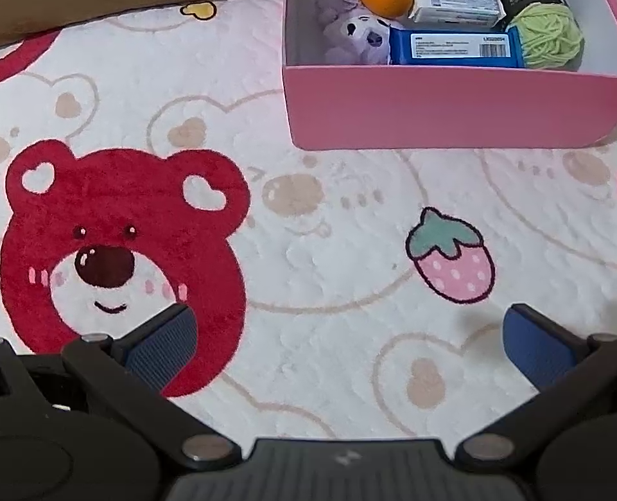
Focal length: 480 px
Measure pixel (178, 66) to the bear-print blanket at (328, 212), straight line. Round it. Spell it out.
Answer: Twenty-one centimetres
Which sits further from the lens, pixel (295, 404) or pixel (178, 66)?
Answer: Pixel (178, 66)
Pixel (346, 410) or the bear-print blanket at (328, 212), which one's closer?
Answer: Pixel (346, 410)
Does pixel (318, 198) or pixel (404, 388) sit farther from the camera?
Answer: Pixel (318, 198)
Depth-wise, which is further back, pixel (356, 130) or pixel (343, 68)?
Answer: Pixel (356, 130)
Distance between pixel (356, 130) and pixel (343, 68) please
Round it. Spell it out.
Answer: Eight centimetres
